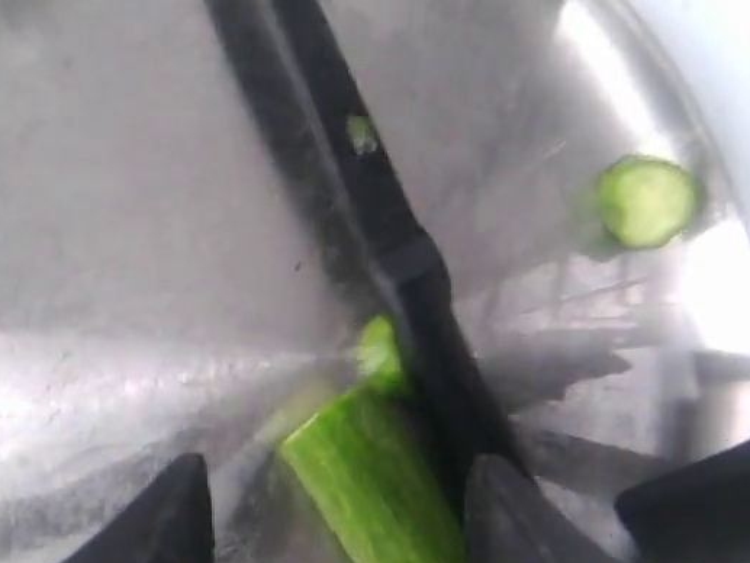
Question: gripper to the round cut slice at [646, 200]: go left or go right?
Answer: Going by the photo, right.

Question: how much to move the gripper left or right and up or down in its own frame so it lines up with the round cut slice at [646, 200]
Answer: Go 91 millimeters right and 29 millimeters up.

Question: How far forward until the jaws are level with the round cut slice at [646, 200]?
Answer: Close to 109 millimeters.

